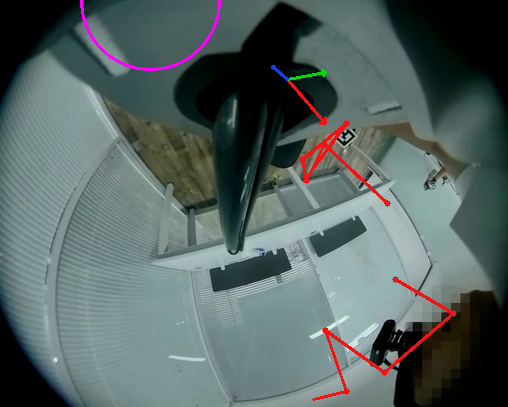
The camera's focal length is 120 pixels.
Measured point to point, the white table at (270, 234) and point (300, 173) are 112cm apart.
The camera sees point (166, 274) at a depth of 75cm.
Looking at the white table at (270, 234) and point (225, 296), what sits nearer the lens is the white table at (270, 234).
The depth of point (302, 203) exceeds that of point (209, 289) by 45cm.
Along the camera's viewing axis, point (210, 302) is 94cm out.
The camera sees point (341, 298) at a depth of 85cm.
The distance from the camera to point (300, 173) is 149cm.
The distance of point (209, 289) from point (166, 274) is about 47cm.
